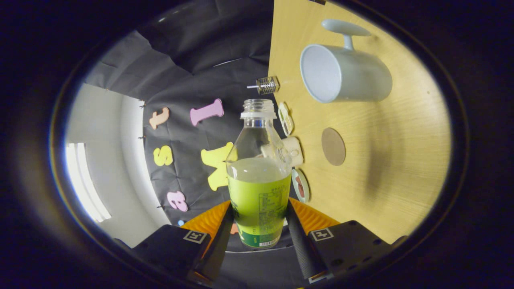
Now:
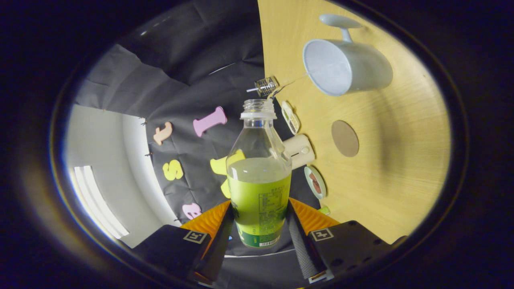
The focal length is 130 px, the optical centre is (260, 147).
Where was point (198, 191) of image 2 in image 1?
[185, 179]
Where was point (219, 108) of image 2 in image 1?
[218, 100]
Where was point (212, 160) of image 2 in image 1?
[203, 151]
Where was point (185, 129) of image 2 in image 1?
[182, 117]
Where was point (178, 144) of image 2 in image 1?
[172, 131]
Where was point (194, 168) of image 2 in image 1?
[185, 156]
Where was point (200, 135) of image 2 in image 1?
[195, 124]
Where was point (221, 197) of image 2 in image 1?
[206, 188]
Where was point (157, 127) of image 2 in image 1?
[154, 112]
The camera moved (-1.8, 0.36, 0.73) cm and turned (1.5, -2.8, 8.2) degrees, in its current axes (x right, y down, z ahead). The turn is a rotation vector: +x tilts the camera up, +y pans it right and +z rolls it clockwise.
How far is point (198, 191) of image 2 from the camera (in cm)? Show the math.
Match in image 1: (185, 179)
Lens distortion: too large to triangulate
Depth by eye ≈ 88.8 cm
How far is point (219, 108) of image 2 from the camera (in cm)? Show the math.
Match in image 1: (218, 100)
Lens distortion: too large to triangulate
Depth by eye ≈ 85.9 cm
